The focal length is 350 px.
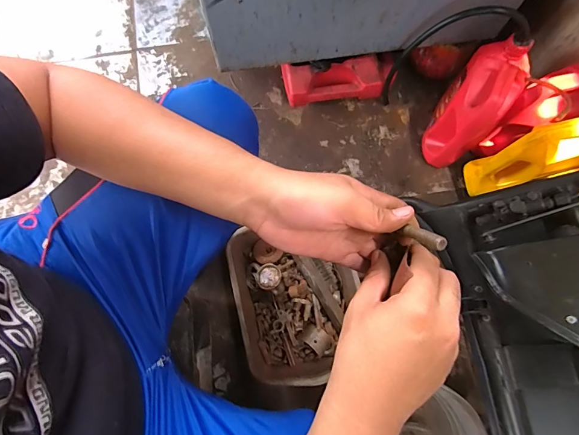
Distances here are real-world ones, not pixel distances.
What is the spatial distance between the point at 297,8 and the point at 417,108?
18.47 inches

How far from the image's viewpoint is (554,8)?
0.828m

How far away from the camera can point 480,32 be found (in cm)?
79.4

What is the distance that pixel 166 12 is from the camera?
102.5cm

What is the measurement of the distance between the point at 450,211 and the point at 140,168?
1.544 feet

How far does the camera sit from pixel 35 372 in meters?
0.254

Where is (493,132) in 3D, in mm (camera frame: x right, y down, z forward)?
(472, -197, 832)

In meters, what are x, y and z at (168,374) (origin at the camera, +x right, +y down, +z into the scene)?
(-0.153, 0.198, 0.444)

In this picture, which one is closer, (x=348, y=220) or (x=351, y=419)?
(x=351, y=419)

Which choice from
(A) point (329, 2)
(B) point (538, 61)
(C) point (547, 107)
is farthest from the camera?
(B) point (538, 61)

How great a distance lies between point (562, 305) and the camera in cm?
40.0

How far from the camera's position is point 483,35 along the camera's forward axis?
81.0cm

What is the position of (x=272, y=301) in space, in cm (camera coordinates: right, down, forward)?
(-3.9, 19.2, 80.4)

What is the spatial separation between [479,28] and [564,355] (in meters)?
0.668

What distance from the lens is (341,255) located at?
13.63 inches

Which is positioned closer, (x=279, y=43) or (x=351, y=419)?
(x=351, y=419)

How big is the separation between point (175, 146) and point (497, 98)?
0.625 meters

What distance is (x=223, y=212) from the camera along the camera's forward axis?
330 millimetres

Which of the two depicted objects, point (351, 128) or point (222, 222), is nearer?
point (222, 222)

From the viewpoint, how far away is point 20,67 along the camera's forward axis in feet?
1.035

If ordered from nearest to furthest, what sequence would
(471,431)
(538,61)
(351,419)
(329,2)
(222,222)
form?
(351,419)
(222,222)
(471,431)
(329,2)
(538,61)

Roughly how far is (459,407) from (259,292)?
440 mm

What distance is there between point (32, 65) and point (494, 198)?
597 mm
